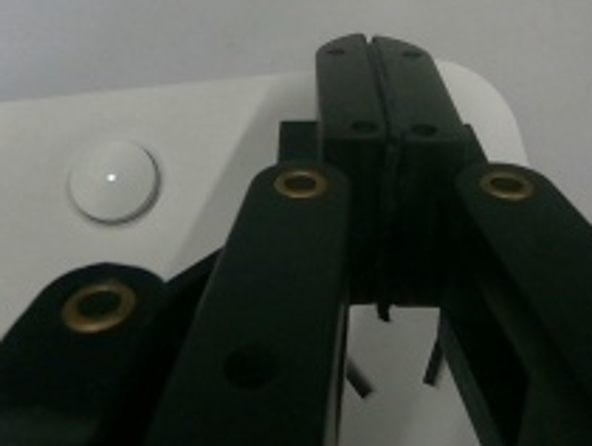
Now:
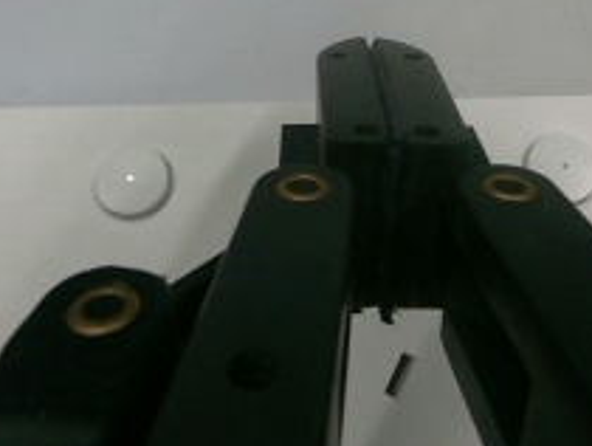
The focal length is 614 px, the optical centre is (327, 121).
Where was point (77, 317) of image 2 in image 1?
on the gripper
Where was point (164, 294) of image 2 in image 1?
on the gripper
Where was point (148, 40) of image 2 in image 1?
out of view
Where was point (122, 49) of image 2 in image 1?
out of view
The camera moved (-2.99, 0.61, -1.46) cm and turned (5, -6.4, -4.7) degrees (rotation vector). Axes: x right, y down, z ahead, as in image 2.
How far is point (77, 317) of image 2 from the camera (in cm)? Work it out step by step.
Match in image 1: it moves with the camera, so can't triangulate
Estimated depth ≈ 6.0 cm
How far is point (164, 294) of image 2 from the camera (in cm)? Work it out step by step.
Match in image 1: it moves with the camera, so can't triangulate
Estimated depth ≈ 6.4 cm
